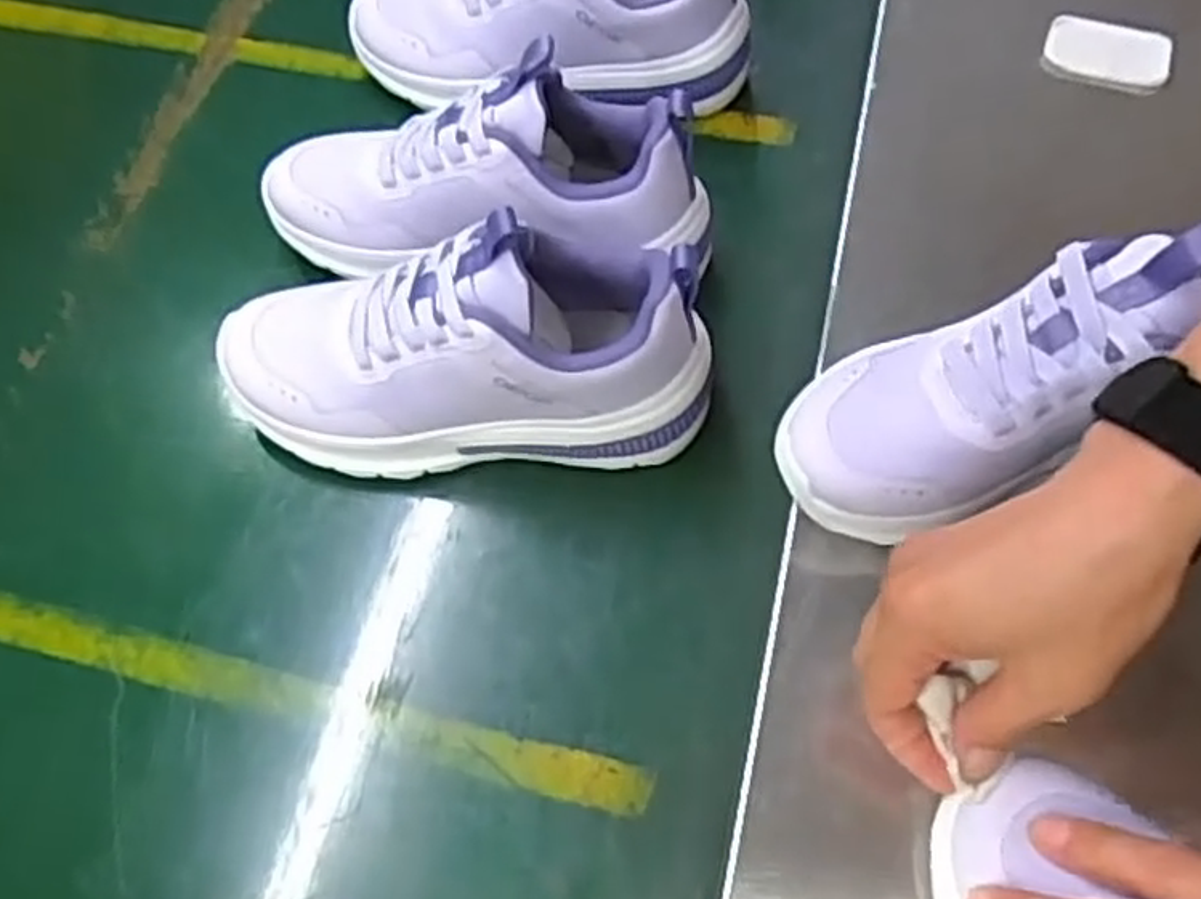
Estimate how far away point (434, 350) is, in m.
0.42
